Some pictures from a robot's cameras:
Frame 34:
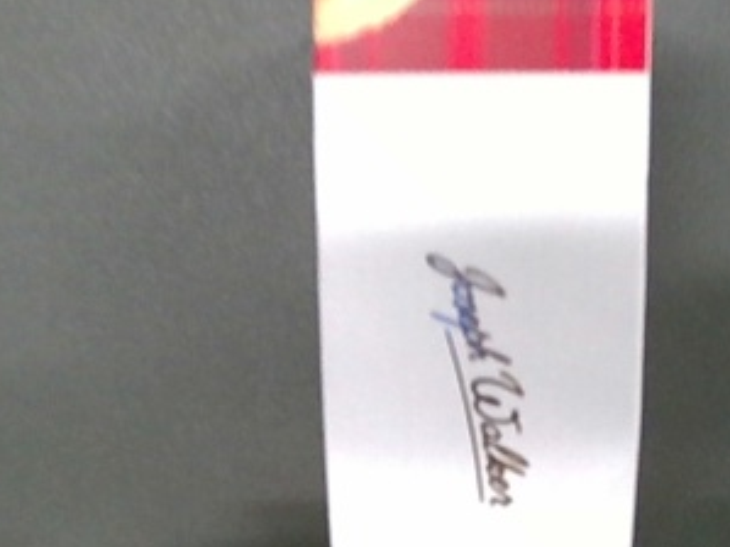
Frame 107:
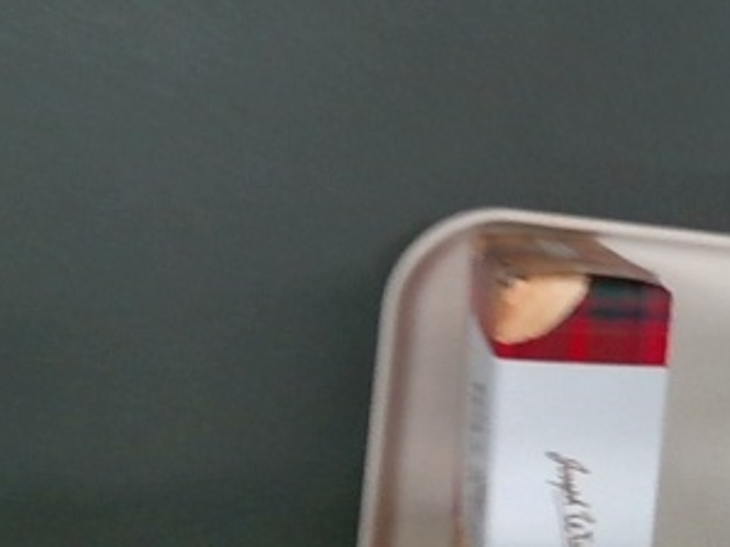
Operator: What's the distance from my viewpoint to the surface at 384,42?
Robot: 249 mm
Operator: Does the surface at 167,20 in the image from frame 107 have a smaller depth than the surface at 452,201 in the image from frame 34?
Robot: No
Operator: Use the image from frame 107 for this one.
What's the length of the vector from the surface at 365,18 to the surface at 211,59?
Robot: 42 mm
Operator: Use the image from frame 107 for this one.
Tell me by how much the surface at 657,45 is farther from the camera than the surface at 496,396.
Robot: 87 mm
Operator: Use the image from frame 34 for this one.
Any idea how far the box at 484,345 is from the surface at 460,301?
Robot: 6 mm
